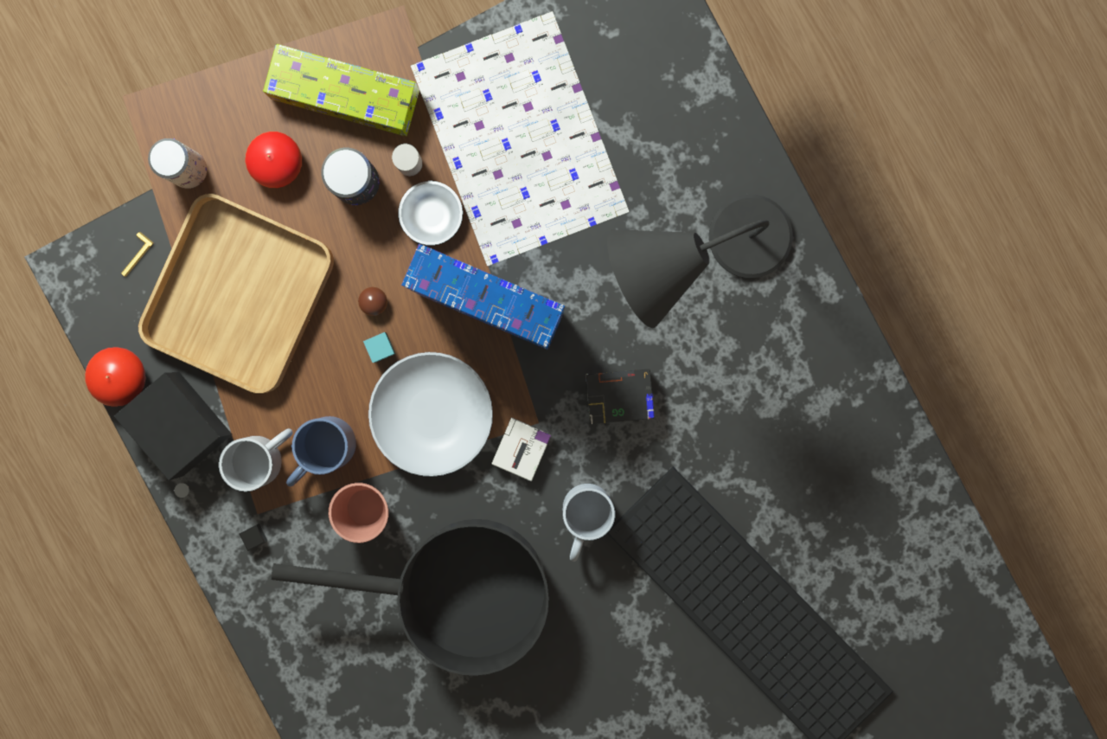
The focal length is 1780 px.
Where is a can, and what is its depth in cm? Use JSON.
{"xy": [350, 176], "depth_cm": 233.9}
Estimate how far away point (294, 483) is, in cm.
240.5
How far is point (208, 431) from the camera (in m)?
2.366
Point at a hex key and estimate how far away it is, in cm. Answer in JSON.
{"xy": [139, 253], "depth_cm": 245.4}
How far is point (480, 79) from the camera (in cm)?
246.0
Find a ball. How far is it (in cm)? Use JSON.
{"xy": [373, 301], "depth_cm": 242.1}
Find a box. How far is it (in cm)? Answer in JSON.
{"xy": [521, 449], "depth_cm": 243.0}
